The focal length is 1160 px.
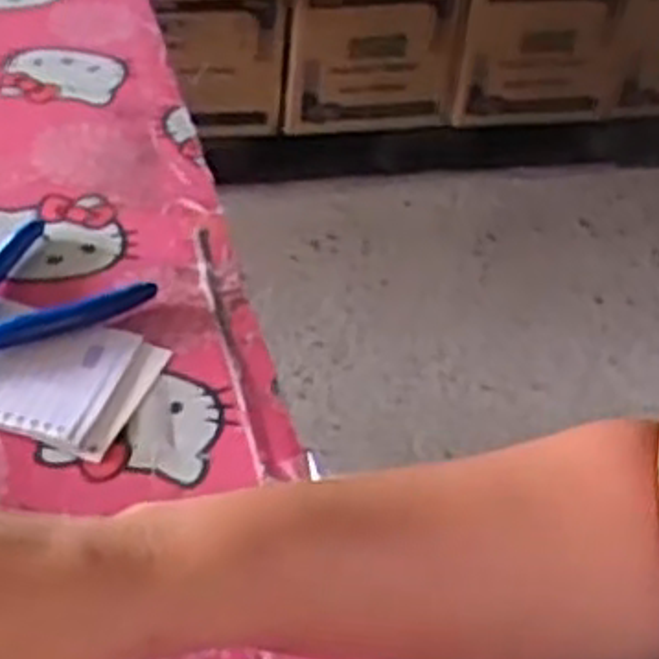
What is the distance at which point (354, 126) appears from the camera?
2138 mm

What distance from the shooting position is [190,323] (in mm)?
571

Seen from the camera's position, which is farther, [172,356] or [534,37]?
[534,37]

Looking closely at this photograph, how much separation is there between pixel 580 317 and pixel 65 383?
4.970 feet

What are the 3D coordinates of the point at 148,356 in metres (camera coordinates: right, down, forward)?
(-0.086, 0.013, 0.545)

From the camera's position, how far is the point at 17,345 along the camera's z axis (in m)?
0.531

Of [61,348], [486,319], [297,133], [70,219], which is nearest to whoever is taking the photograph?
[61,348]

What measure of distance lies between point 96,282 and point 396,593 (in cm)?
28.1

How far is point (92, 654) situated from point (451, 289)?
168.1cm

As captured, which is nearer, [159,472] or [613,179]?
[159,472]

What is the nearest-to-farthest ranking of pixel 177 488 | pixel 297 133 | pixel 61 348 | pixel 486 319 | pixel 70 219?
1. pixel 177 488
2. pixel 61 348
3. pixel 70 219
4. pixel 486 319
5. pixel 297 133

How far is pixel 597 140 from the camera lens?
90.20 inches

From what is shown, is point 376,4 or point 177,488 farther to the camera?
point 376,4

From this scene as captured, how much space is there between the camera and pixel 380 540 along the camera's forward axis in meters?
0.366

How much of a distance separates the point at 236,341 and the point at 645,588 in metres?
0.236

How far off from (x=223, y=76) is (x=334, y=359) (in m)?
0.537

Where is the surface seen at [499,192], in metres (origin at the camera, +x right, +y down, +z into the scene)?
(0.317, -0.258, 2.229)

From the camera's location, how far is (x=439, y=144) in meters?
2.198

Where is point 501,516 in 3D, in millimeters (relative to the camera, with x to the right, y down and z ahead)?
(54, 60, 381)

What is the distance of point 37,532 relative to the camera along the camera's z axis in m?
0.333

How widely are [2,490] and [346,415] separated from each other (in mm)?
1319

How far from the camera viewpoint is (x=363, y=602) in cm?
35.9

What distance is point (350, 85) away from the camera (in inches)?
82.31
